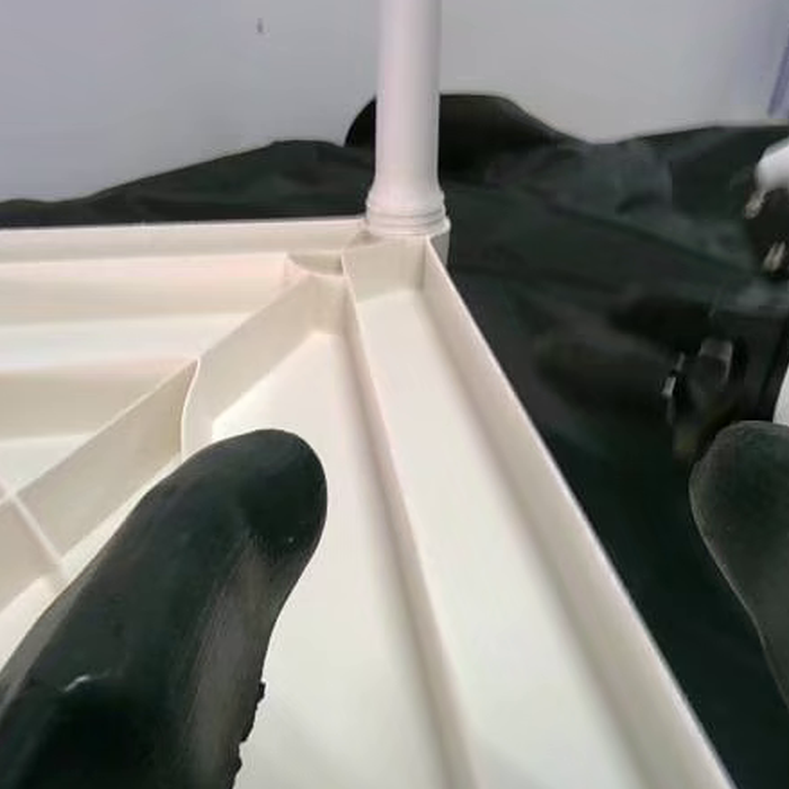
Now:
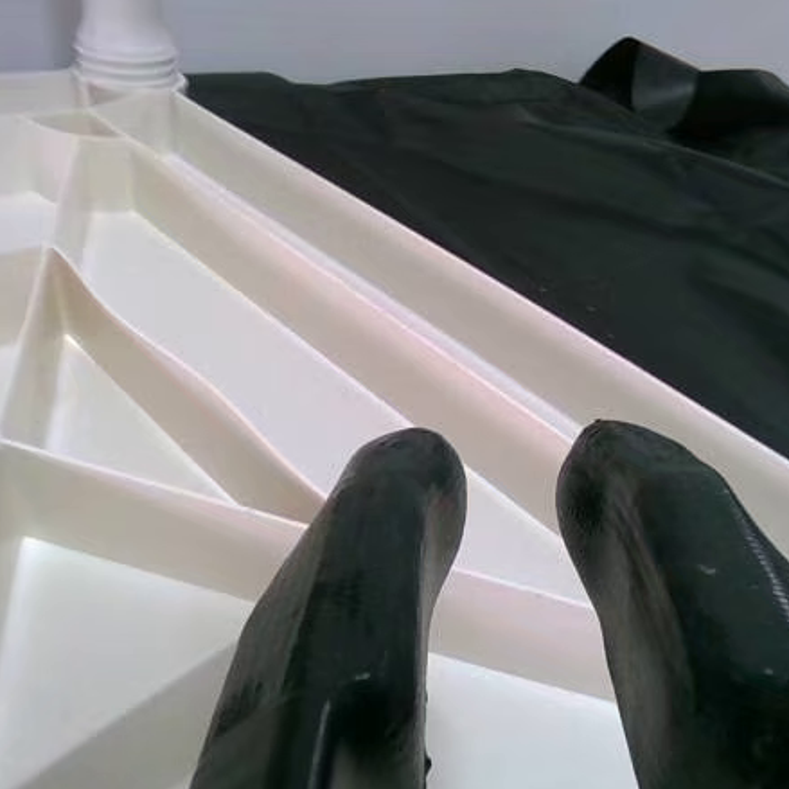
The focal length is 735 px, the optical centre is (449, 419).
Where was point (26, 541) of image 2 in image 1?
out of view
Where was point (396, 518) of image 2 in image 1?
on the gripper
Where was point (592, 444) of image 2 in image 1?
on the gripper
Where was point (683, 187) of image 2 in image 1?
hidden
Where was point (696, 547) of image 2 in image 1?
on the gripper
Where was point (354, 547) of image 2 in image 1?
on the gripper
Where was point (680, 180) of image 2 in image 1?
hidden
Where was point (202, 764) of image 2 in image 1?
on the gripper
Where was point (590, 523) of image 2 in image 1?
on the gripper
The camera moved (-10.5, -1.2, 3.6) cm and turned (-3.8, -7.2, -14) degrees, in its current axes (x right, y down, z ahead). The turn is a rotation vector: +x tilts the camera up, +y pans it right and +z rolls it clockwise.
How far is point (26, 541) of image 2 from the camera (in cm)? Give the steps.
In image 1: out of view, so can't triangulate
Depth by eye ≈ 15.7 cm
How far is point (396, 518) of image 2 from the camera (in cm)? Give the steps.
In image 1: it moves with the camera, so can't triangulate
Depth by eye ≈ 7.1 cm
